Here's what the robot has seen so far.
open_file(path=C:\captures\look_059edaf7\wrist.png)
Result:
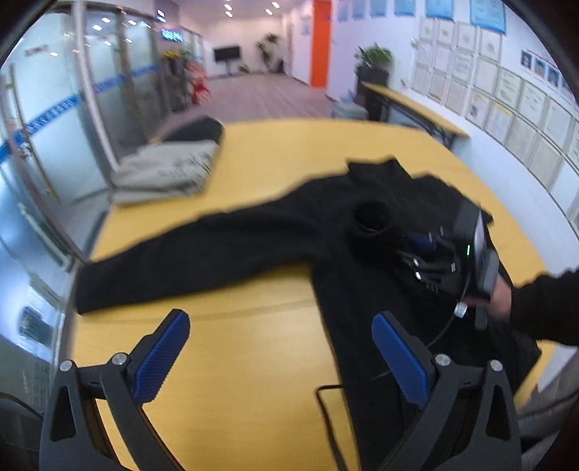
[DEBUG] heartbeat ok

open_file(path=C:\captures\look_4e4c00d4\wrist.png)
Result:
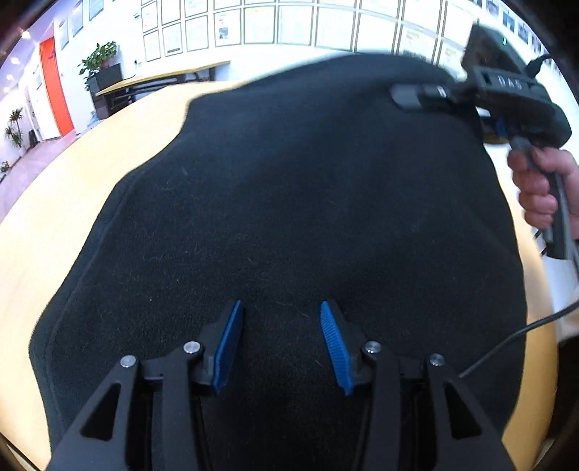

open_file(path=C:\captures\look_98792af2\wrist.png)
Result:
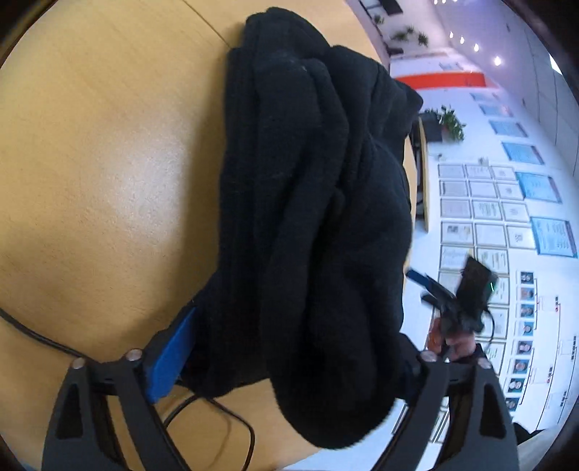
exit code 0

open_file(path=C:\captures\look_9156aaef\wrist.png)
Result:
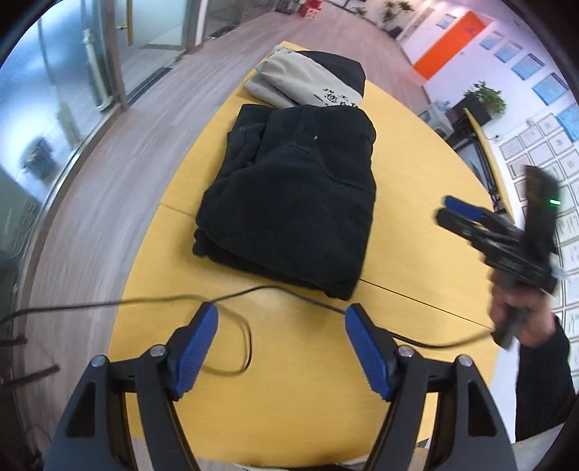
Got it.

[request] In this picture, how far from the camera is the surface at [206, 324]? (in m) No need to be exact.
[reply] 0.10 meters.
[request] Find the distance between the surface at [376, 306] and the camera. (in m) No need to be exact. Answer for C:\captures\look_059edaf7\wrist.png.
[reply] 0.38 meters.
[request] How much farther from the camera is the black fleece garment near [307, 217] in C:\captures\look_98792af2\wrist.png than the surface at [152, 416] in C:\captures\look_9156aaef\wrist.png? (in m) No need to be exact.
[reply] 0.04 meters.
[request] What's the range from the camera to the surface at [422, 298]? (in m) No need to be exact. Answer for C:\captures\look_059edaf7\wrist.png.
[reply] 0.37 meters.
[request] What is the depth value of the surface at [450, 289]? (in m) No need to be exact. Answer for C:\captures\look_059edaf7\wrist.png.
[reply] 0.31 meters.
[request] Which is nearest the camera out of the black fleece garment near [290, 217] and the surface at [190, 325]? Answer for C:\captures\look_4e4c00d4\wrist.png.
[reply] The surface at [190, 325].
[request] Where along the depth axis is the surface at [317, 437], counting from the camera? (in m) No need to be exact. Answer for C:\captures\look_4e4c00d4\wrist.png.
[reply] 0.08 meters.
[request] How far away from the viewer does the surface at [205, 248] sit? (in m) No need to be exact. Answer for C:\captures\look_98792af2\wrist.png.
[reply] 0.13 meters.
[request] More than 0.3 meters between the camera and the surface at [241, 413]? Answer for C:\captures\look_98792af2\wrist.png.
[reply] Nope.
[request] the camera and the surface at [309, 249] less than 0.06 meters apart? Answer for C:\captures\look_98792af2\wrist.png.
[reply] Nope.
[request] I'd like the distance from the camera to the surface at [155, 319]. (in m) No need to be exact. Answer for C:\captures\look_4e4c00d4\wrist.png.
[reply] 0.10 meters.
